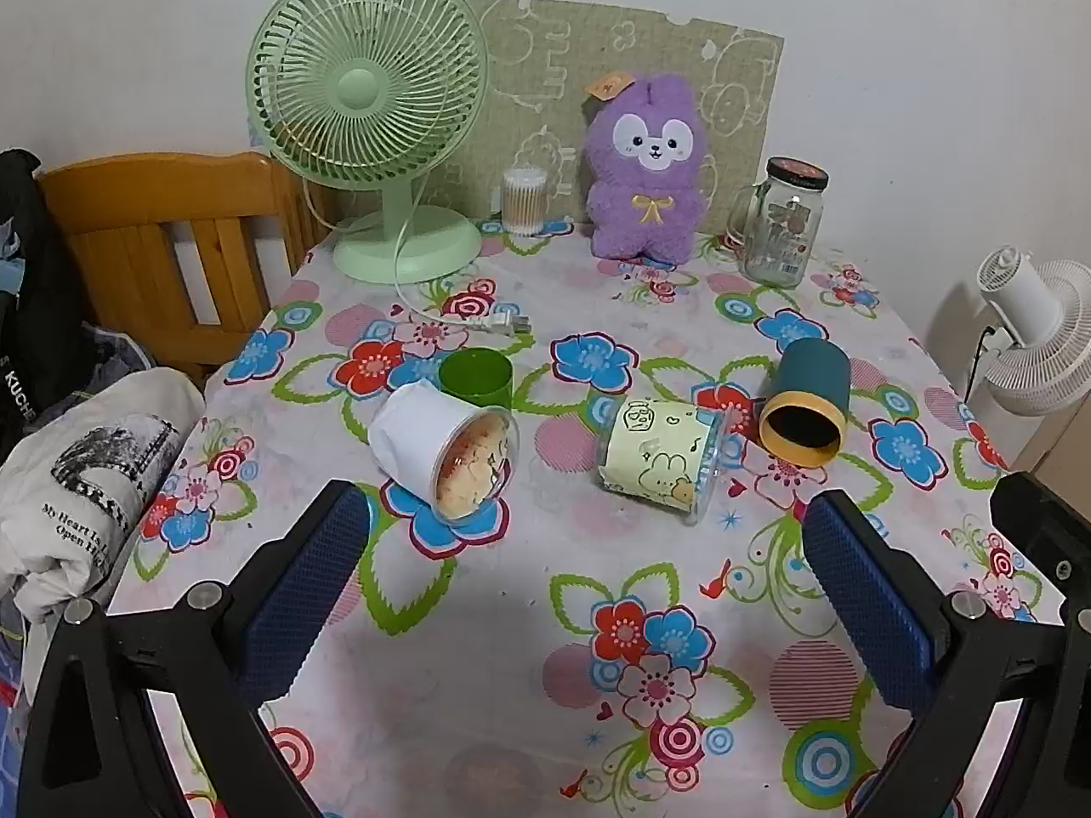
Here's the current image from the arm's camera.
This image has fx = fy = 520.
With pixel rows counted downward from the top edge, which has the smaller row number, the green fan or the green cup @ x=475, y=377?

the green fan

If a person described the purple plush as being to the left of the green fan here, did they get it right?

no

Is the claim 'the green fan is not on the left side of the photo' correct?

no

Tap the purple plush on its side farthest from the green cup. Does it scoot left or right as the camera sees it?

left

